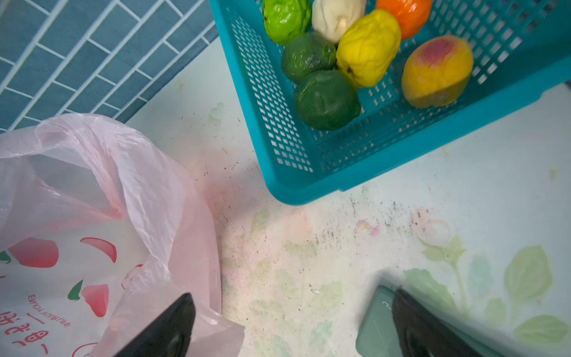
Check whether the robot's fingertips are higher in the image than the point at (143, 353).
yes
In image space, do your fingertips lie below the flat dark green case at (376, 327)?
no
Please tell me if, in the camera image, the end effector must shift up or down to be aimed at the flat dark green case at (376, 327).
down
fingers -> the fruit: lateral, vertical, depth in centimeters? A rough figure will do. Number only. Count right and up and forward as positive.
[+8, +11, +20]
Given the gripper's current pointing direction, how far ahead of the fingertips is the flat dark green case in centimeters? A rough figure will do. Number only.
6
